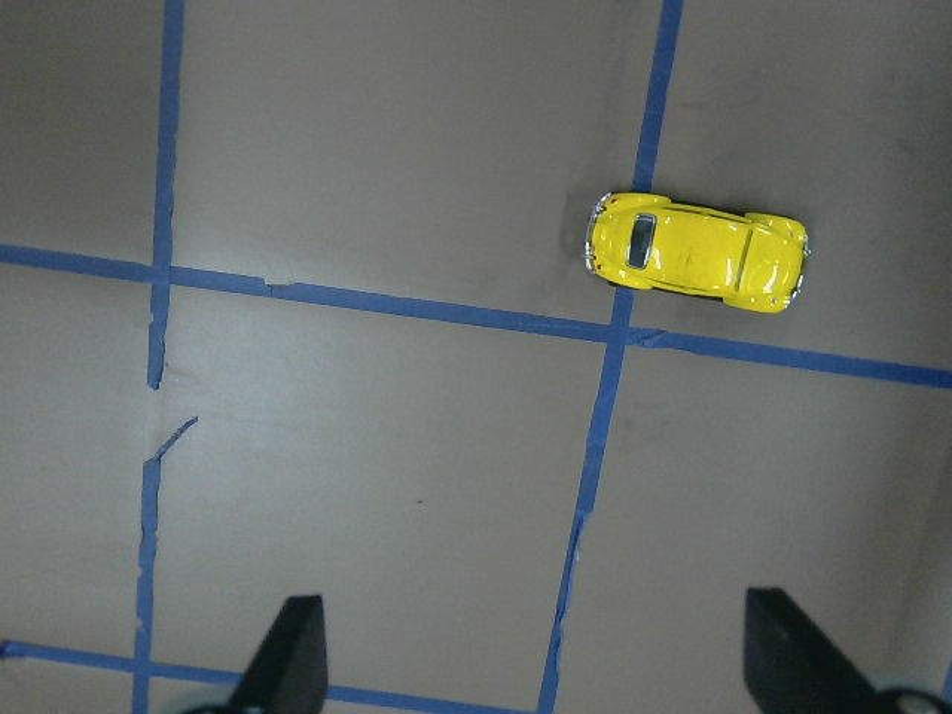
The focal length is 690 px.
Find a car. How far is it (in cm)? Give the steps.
Position in the image: (649, 241)
Edges: (588, 232), (803, 270)
Size in pixels = √((803 − 588)² + (270 − 232)²) = 218 px
Real size ≈ 11.0 cm
Distance from the camera = focal length × real size / size in pixels = 690 × 11.0 / 218 = 34.8 cm
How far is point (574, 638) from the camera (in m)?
0.411
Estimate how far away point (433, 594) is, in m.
0.406
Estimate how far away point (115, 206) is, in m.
0.362
